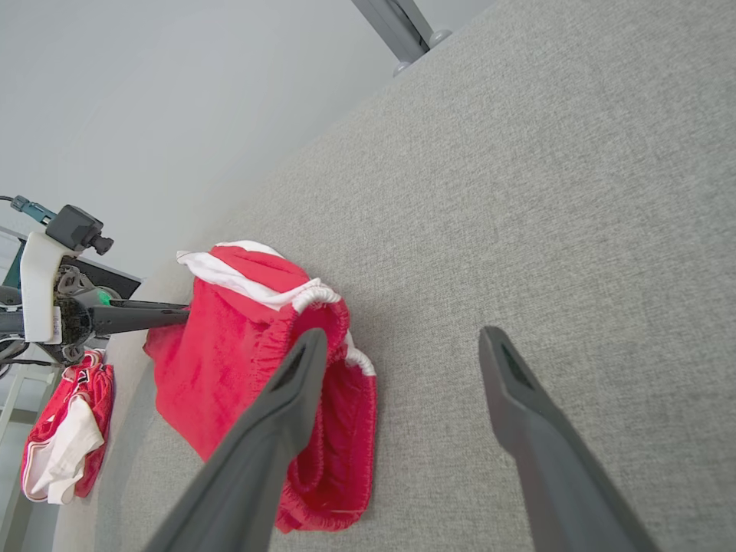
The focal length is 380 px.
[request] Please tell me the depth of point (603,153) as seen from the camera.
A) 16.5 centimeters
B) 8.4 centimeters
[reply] A
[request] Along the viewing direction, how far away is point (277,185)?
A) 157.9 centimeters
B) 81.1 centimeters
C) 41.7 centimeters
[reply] C
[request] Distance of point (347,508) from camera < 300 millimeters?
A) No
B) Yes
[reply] B
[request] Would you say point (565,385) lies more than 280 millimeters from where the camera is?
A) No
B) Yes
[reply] A
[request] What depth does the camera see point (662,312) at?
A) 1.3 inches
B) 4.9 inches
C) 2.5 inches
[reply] B
